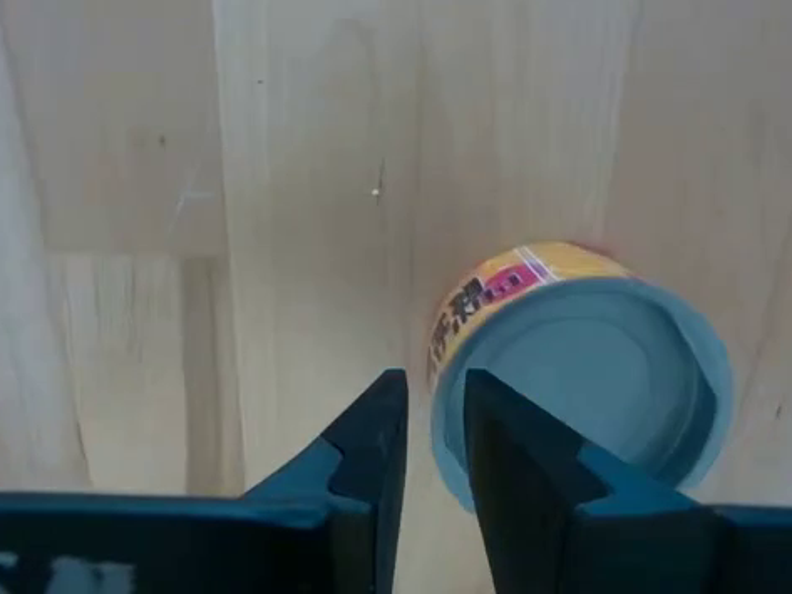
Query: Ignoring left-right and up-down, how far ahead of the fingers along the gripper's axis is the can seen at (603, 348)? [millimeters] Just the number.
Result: 27
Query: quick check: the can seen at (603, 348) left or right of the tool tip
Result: right
